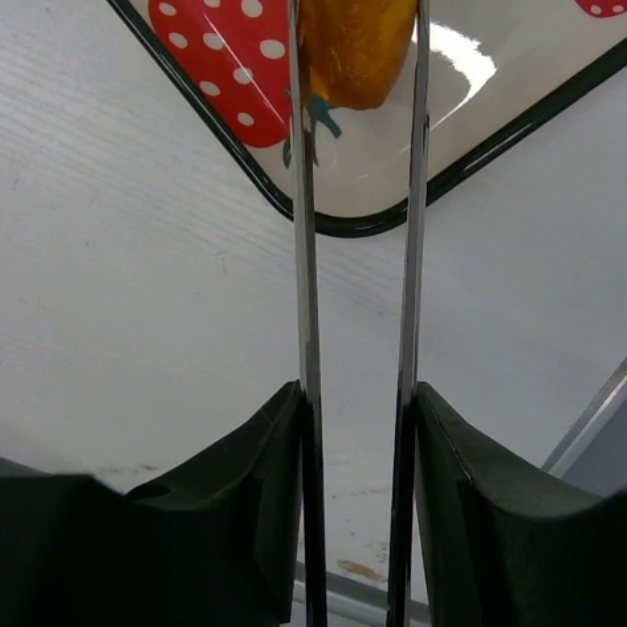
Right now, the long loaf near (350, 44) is 4 in from the gripper tips.
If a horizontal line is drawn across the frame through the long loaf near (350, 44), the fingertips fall below it.
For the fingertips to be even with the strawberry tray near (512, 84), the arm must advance 5 in.
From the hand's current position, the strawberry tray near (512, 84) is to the right.
